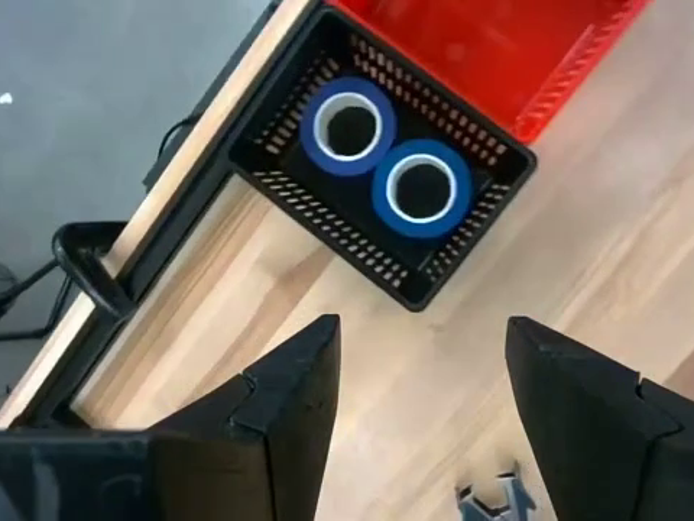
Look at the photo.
Question: Would you say the blue tape roll @ 347,91 is less than 16cm from the gripper's fingertips?
Answer: No.

Question: Distance the end effector must still advance to come level with the black basket @ 331,51? Roughly is fine.
Answer: ~23cm.

Question: How far to the side of the end effector does the black basket @ 331,51 lie? Roughly is fine.
Answer: 4cm to the left.

Question: In the wrist cam view, is the black basket @ 331,51 up or down from where the gripper points, and by how much? Roughly is fine.
Answer: 8cm up.

